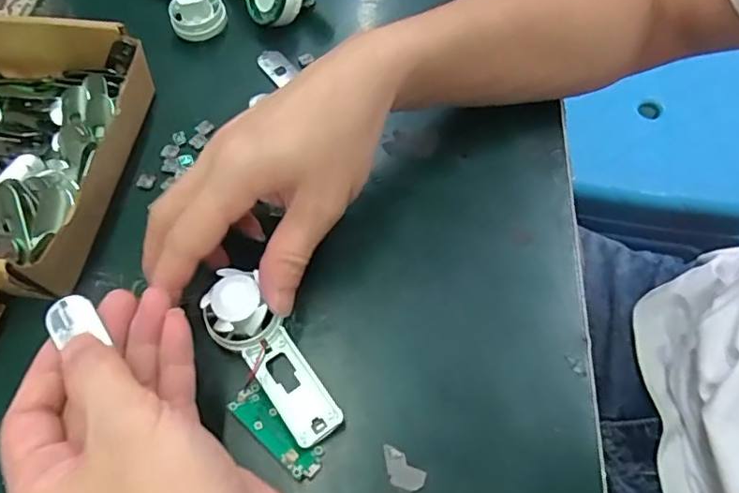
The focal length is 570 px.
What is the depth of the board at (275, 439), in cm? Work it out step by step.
Endpoints: (238, 393), (318, 472)
True size: about 5.3 cm
Apparent size = sqrt((318 - 238)^2 + (472 - 393)^2) = 112 px
Distance from the camera = focal length * true size / apparent size = 570 * 5.3 / 112 = 27.0 cm
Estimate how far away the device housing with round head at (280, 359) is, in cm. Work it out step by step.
Endpoints: (217, 271), (320, 444)
True size: about 9.9 cm
Apparent size = sqrt((320 - 217)^2 + (444 - 271)^2) = 201 px
Distance from the camera = focal length * true size / apparent size = 570 * 9.9 / 201 = 28.1 cm
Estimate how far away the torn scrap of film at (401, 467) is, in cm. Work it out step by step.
Endpoints: (383, 446), (425, 483)
True size: about 2.6 cm
Apparent size = sqrt((425 - 383)^2 + (483 - 446)^2) = 56 px
Distance from the camera = focal length * true size / apparent size = 570 * 2.6 / 56 = 26.5 cm
